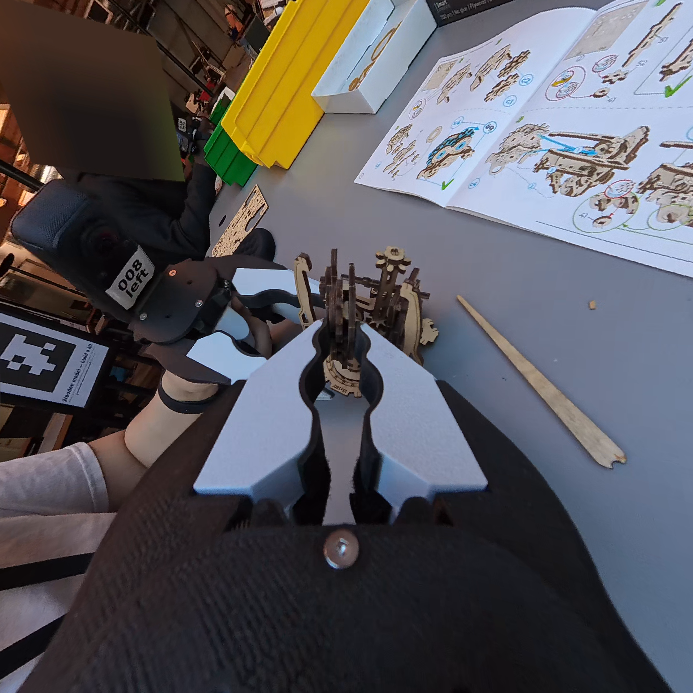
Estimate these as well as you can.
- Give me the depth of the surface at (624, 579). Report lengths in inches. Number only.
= 3.7
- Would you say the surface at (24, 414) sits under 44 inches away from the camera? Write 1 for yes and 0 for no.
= 0
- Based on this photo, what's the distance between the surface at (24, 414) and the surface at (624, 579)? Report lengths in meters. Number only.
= 3.263
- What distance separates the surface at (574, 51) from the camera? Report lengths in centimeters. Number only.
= 18.1
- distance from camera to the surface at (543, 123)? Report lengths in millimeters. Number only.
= 175
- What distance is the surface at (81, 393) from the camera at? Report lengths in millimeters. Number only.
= 762
